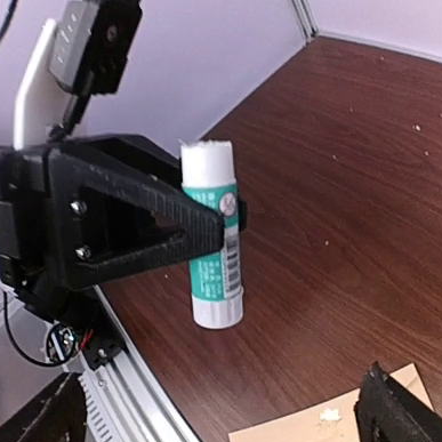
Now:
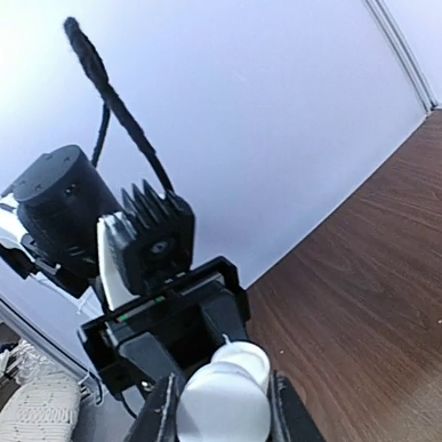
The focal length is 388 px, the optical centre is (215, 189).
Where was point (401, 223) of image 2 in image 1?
[280, 144]
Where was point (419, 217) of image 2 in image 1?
[299, 139]
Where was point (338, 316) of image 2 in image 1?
hidden
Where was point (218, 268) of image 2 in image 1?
moved
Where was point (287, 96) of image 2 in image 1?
[166, 13]
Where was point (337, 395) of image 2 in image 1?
hidden
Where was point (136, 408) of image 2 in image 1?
[25, 347]
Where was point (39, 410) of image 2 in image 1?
out of view
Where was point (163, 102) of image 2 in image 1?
[36, 16]
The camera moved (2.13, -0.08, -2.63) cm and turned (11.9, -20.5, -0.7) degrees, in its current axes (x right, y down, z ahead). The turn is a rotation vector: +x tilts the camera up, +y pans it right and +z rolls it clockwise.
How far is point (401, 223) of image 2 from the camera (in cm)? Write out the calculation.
Match in image 1: (280, 144)
Lens distortion: too large to triangulate
Depth ≈ 59.8 cm
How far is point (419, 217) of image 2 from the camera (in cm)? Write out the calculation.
Match in image 1: (299, 139)
Lens distortion: too large to triangulate
Depth ≈ 57.9 cm
